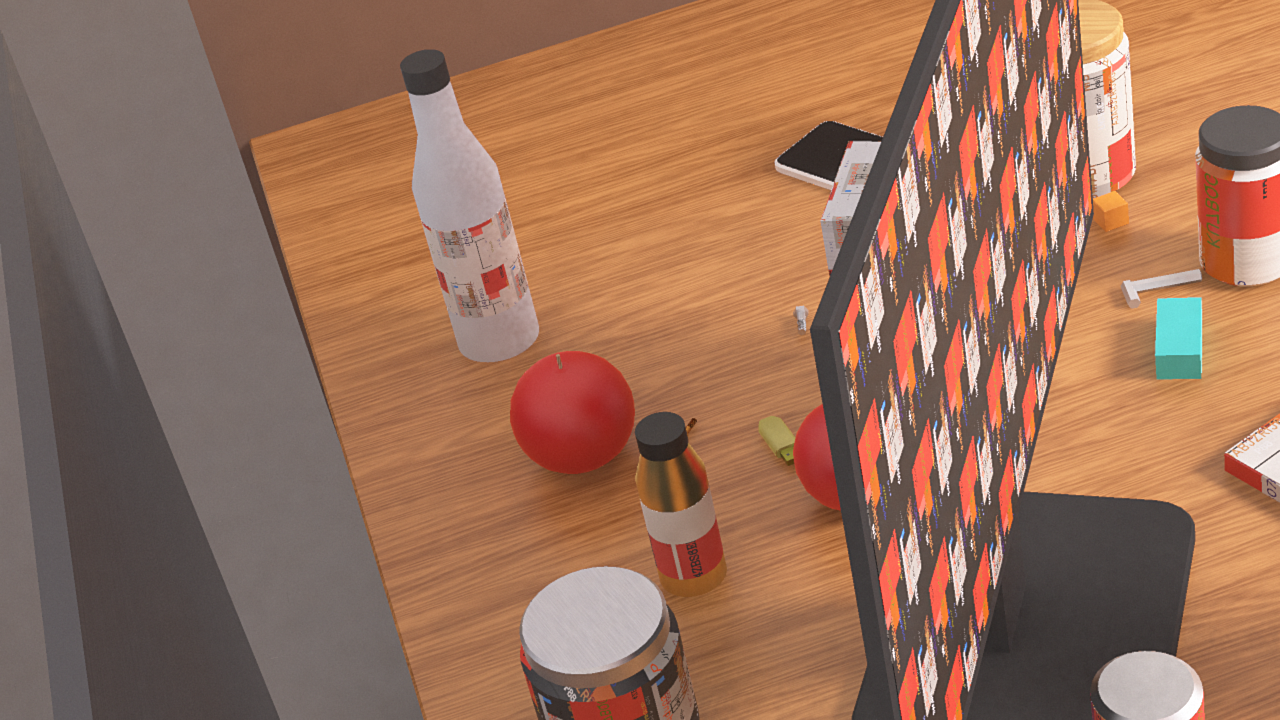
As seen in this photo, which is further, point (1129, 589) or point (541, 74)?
point (541, 74)

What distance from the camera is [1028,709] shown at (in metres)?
1.258

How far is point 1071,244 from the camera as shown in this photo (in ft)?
4.492

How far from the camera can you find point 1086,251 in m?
1.591

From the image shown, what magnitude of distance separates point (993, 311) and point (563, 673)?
302mm

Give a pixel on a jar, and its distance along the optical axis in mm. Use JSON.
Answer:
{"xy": [605, 650], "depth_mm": 1230}

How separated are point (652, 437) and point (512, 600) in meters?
0.161

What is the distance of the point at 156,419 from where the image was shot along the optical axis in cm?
205.6

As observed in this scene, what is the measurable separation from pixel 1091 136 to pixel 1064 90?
285 mm

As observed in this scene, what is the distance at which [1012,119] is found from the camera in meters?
1.175

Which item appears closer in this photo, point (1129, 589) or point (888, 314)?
point (888, 314)

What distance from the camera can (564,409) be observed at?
145.3 cm

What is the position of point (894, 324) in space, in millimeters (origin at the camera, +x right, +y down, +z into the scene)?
(106, -15, 952)

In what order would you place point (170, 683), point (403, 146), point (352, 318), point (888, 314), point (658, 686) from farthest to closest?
point (403, 146) → point (352, 318) → point (170, 683) → point (658, 686) → point (888, 314)

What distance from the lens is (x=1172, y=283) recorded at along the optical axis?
153.8cm

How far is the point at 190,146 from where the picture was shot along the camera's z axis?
3.471m

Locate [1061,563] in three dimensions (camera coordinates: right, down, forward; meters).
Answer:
(0.248, 0.120, 1.342)

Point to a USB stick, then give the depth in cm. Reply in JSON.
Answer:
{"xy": [778, 438], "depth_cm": 147.9}

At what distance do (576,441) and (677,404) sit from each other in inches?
4.28
